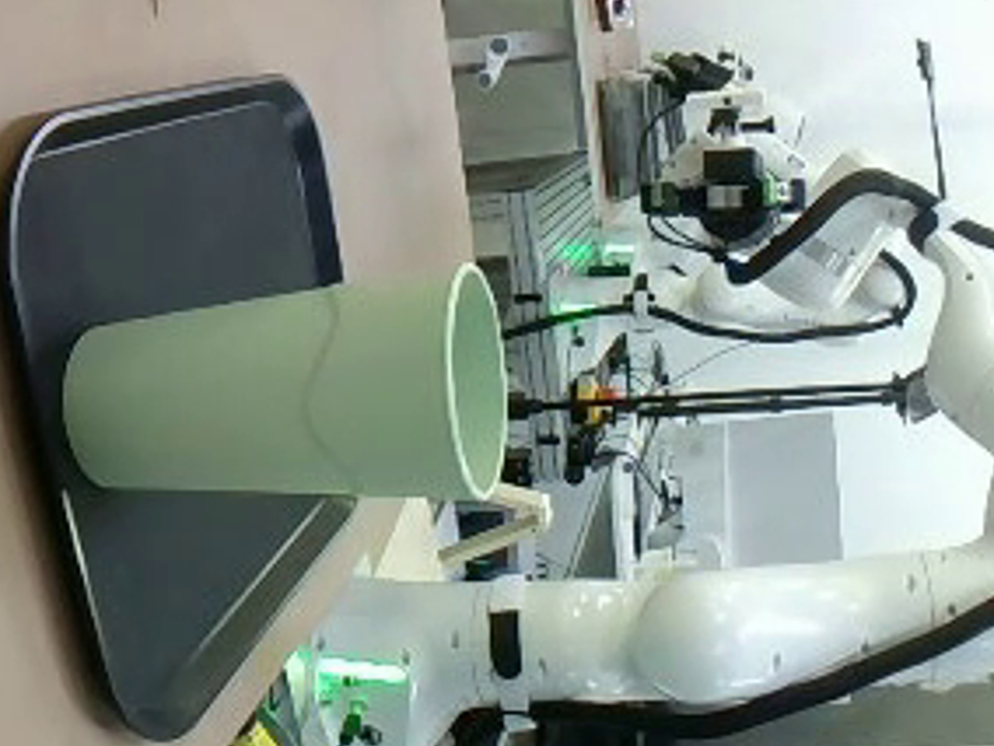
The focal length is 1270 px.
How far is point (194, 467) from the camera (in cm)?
45.9
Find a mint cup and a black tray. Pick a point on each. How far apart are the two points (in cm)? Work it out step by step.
Mint cup: at (365, 390), depth ≈ 42.0 cm
Black tray: at (155, 204), depth ≈ 55.5 cm
Gap in the image plane ≈ 14.8 cm
Depth gap = 55.5 - 42.0 = 13.5 cm
Straight-line distance = √(gap in the image plane² + depth gap²) = √(14.8² + 13.5²) = 20.0 cm
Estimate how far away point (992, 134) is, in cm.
308.4
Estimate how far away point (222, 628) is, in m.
0.613
